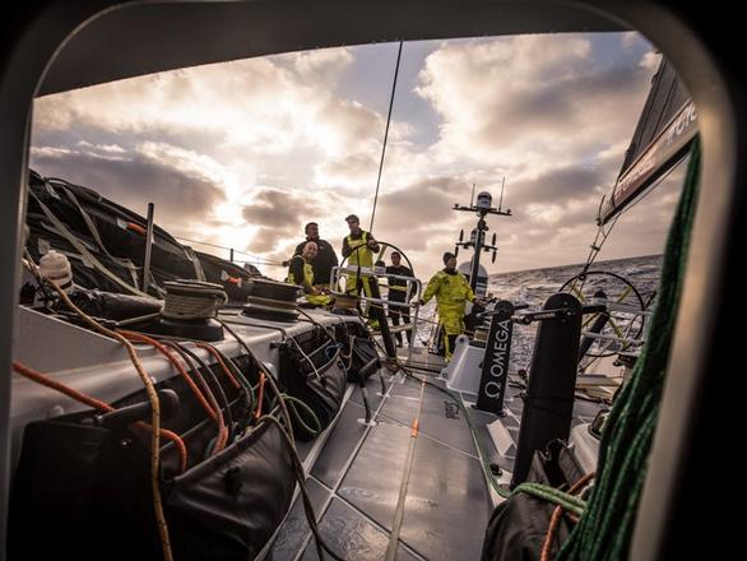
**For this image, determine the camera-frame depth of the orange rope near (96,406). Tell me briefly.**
The depth is 1.64 metres.

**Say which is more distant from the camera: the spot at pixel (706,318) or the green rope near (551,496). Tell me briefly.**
It's the green rope near (551,496).

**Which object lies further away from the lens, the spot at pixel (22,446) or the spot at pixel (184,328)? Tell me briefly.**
The spot at pixel (184,328), it's more distant.

